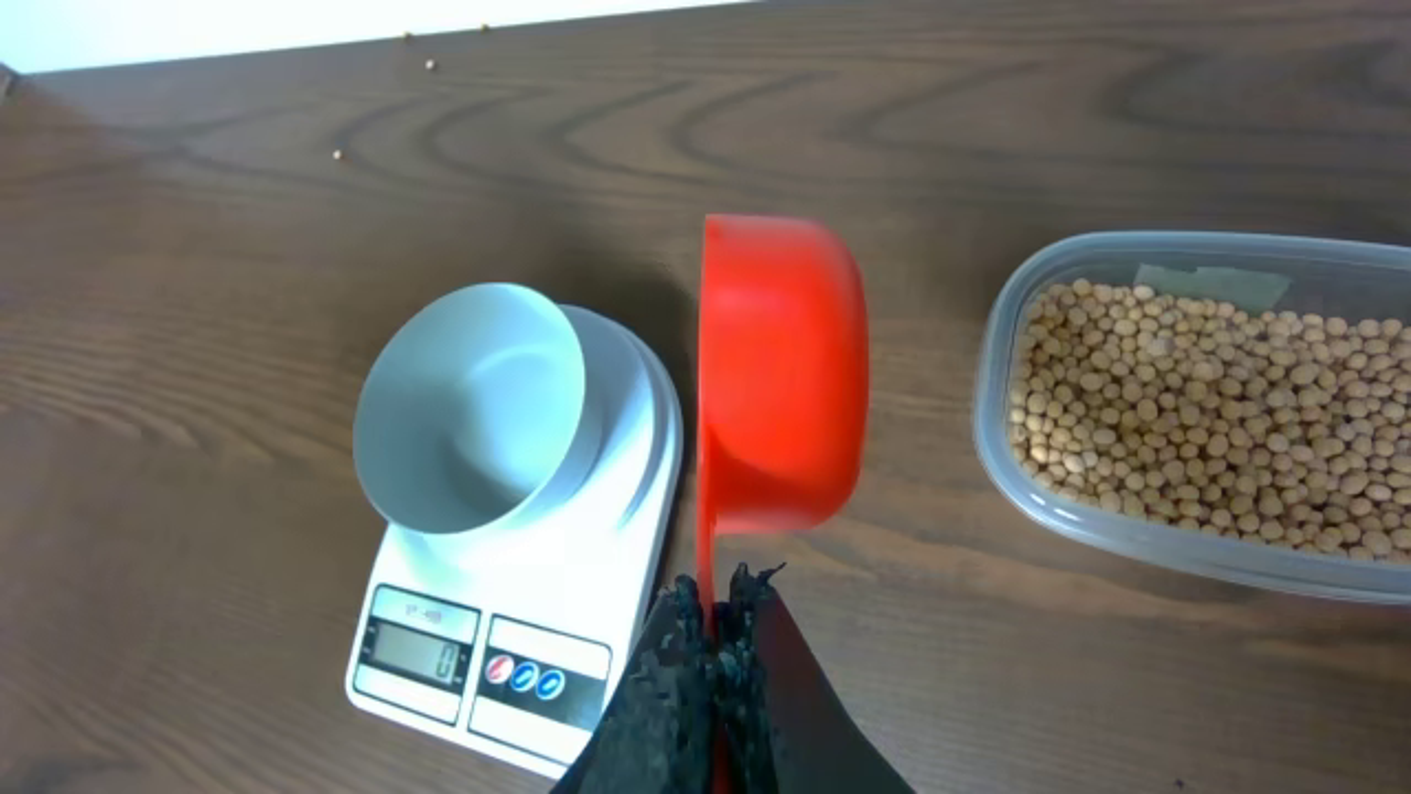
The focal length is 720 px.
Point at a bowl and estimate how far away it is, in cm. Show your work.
Pixel: (477, 426)
Edge pixels: (453, 293), (490, 524)
Apparent size = √((490 - 453)² + (524 - 293)²) = 234 px
True size ≈ 11.1 cm
Distance = focal length · true size / apparent size = 720 · 11.1 / 234 = 34.2 cm
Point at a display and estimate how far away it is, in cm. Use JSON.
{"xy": [413, 651], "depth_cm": 35.5}
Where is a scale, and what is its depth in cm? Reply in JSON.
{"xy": [501, 605], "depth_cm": 34.6}
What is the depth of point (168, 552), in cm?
45.4
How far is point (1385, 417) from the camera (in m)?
0.24
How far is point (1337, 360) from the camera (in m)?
0.25
